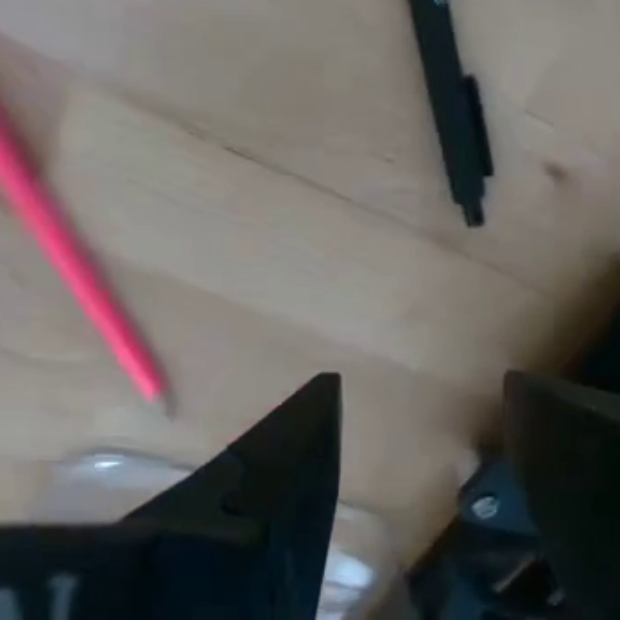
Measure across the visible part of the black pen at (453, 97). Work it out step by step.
True size ~ 1.4 cm
Edge pixels: (430, 103), (479, 92)
Apparent size = sqrt((479 - 430)**2 + (103 - 92)**2) = 50 px
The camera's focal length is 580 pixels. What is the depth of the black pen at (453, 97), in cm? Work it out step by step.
Depth = focal length * true size / apparent size = 580 * 1.4 / 50 = 16.2 cm
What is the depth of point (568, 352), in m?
0.209
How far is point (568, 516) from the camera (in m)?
0.085
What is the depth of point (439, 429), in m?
0.224
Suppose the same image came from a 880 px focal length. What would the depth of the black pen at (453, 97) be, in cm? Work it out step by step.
Depth = focal length * true size / apparent size = 880 * 1.4 / 50 = 24.6 cm
